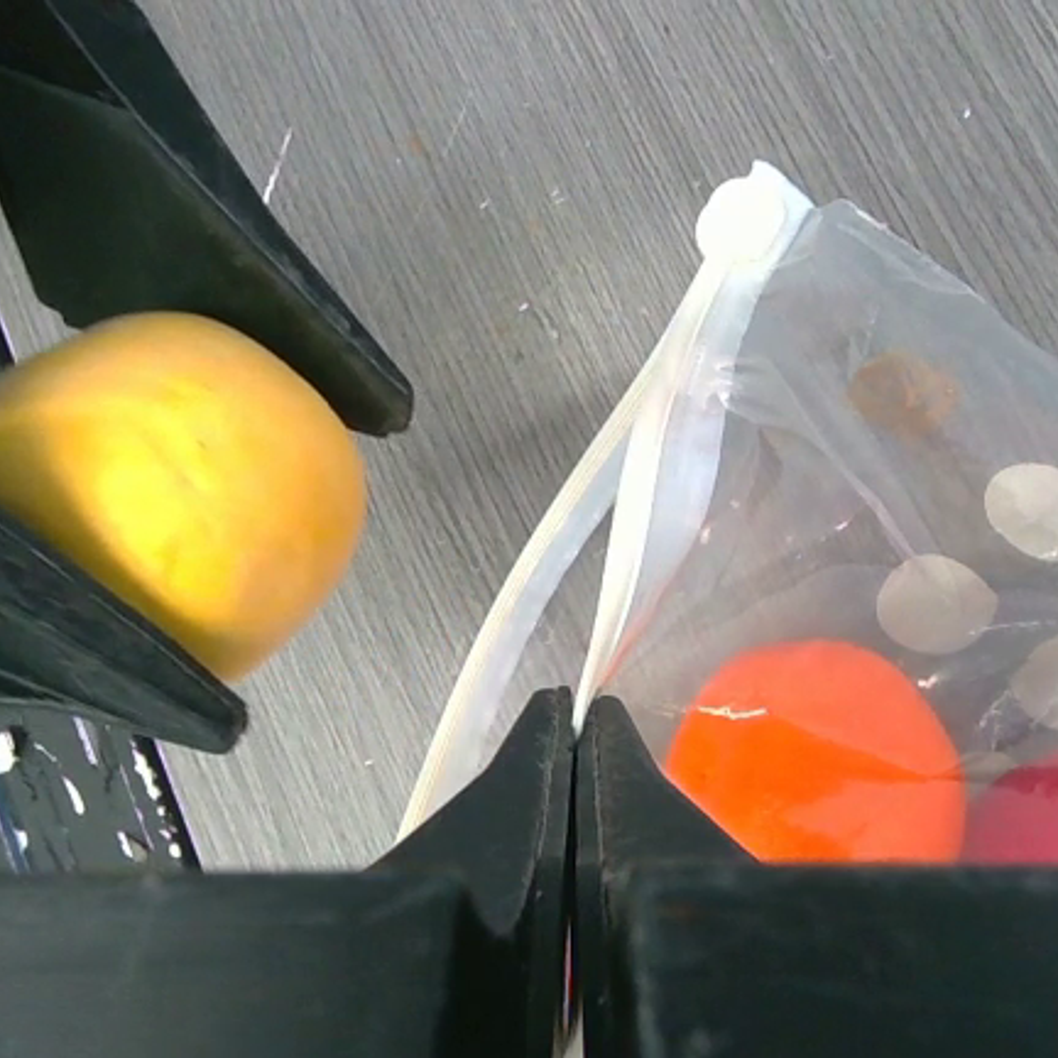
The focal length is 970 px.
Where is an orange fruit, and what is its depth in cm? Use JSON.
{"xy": [811, 748], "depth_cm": 22.4}
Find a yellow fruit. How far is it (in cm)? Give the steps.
Position in the image: (162, 486)
Opposite edges: (38, 355), (336, 586)
Apparent span = √((336 - 38)² + (586 - 355)²) = 377 px
True span ≈ 5.6 cm
Distance from the camera = focal length · true span / apparent span = 970 · 5.6 / 377 = 14.4 cm
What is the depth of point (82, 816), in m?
0.32
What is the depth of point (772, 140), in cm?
26.8
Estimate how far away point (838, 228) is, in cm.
26.2
